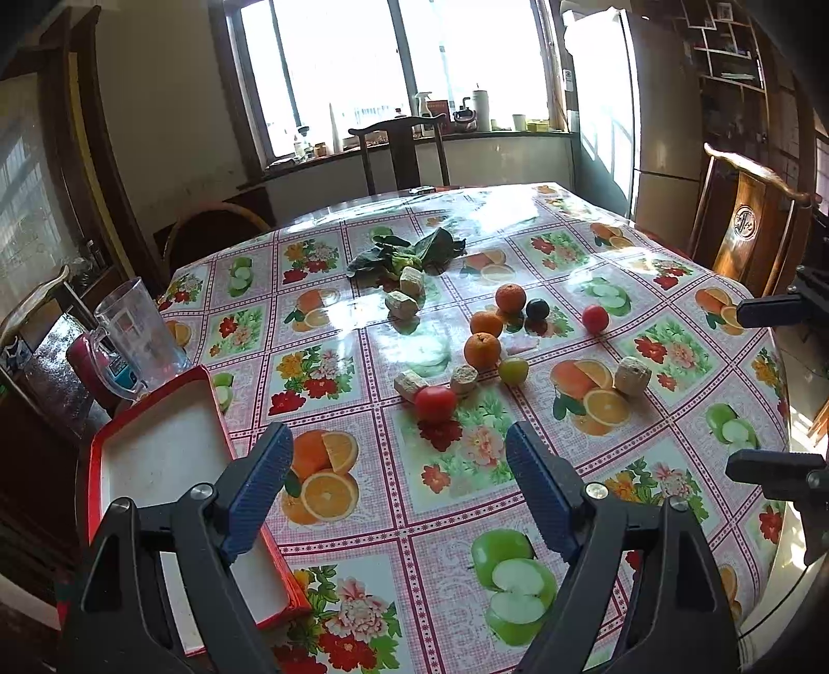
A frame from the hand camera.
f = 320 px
(1) Imagine someone sliding the small tomato at (595,318) over to the red tray at (156,467). Right or left, in the image?
Solution: left
(2) Looking at the gripper camera image, is the big red tomato at (436,403) wider than 0.02 metres?
Solution: yes
(3) So if the green fruit at (513,369) were to go to where the big red tomato at (436,403) is, what's that move in the camera's left/right, up/down and forward/back? Use m.
Solution: left by 0.072 metres, down by 0.025 metres, back by 0.015 metres
(4) With the red tray at (156,467) as the goal, is the required motion of the dark plum to the left or to the right in the image?
Solution: left
